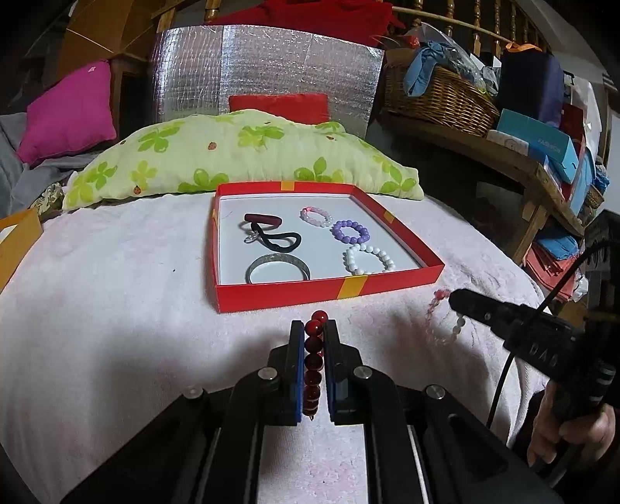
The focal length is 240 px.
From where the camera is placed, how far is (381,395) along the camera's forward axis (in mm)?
64

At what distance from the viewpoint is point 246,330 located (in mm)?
190

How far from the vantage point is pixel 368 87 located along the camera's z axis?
0.821 metres

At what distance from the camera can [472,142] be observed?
1.631ft

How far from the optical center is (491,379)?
0.169 meters

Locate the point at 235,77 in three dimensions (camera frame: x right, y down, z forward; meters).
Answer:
(-0.307, -0.784, 0.720)

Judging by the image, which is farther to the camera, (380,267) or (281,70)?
(281,70)

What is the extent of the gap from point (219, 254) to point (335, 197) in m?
0.277

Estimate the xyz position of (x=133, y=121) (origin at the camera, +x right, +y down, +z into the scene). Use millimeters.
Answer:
(-731, -598, 639)

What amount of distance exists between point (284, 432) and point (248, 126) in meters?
0.541

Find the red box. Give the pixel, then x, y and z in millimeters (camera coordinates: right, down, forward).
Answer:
[329,289], at (19, 21, 219)

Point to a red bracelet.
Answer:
(313,361)

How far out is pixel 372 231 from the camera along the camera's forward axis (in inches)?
14.25

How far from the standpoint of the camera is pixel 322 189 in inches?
17.48

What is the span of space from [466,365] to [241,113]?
29.25 inches

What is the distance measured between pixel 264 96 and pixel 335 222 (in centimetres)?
78.8

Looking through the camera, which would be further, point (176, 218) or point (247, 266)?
point (176, 218)

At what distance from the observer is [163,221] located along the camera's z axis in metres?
0.311

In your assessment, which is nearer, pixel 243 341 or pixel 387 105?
pixel 243 341
